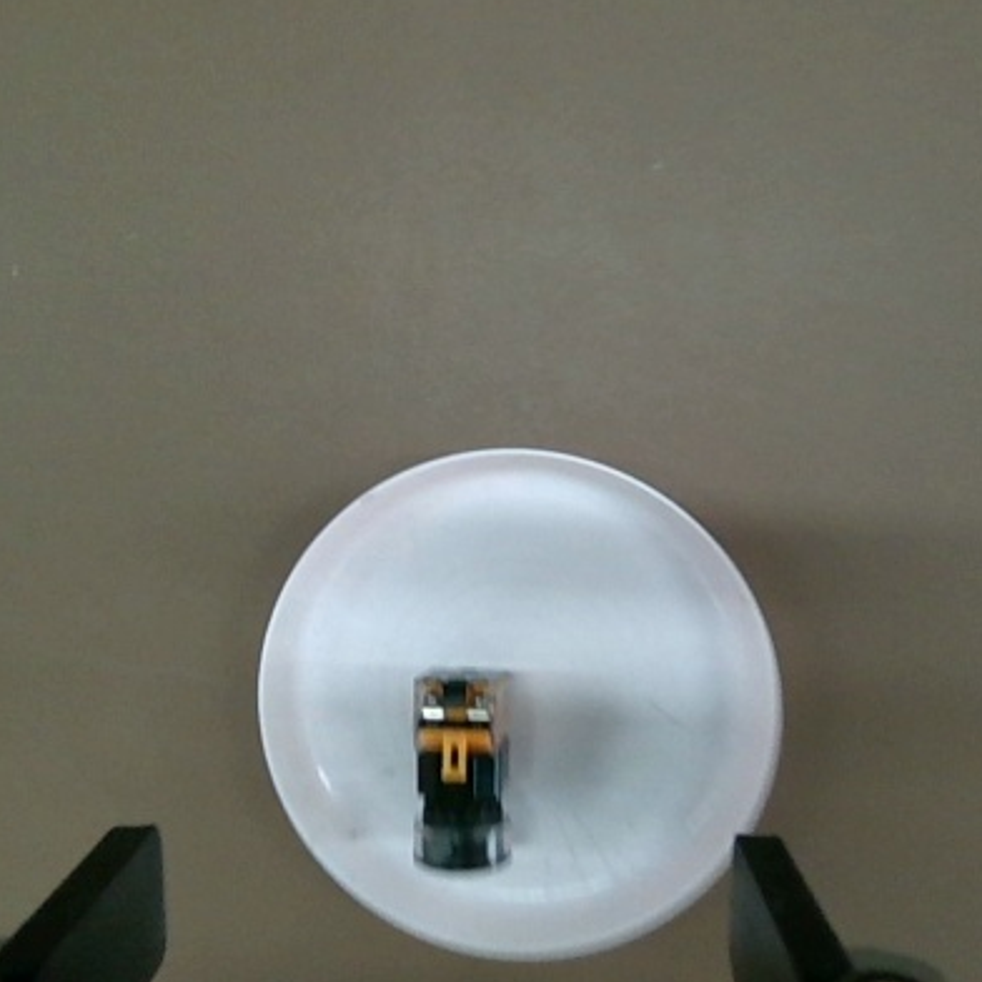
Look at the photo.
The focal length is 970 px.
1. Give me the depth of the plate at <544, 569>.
13.9 inches
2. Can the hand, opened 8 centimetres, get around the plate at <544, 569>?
Nope
